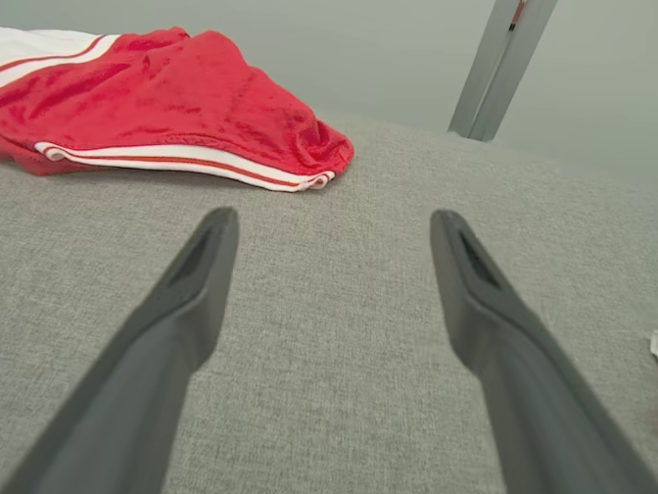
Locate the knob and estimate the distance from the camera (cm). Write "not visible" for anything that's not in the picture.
not visible
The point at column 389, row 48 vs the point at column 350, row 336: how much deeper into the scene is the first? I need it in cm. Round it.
roughly 44 centimetres
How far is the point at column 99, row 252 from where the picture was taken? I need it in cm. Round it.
roughly 23 centimetres
